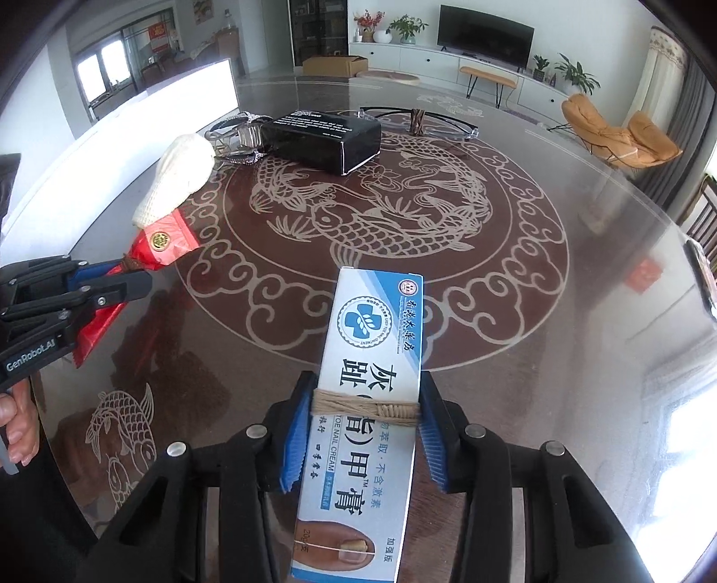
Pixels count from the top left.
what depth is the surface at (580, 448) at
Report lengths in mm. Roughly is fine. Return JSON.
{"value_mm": 103}
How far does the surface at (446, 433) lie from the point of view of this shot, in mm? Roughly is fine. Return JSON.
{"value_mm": 77}
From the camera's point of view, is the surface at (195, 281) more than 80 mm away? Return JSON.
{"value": true}
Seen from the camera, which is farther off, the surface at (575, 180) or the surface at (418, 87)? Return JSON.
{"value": "surface at (418, 87)"}
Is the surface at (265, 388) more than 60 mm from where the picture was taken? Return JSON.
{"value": true}
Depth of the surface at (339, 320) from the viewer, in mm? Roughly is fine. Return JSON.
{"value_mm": 117}
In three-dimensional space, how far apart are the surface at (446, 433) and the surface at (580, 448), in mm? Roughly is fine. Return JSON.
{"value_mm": 106}
